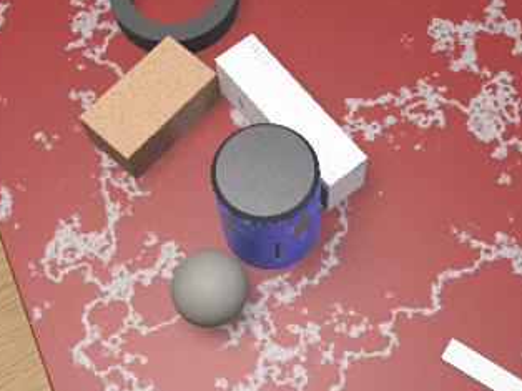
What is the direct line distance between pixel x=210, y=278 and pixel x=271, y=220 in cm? 7
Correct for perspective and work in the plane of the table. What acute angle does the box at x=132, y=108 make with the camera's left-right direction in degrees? 47
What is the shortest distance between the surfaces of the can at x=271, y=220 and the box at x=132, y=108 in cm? 7
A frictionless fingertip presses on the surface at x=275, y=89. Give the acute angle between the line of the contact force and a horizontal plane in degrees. 90
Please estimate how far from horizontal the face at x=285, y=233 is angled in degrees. 90
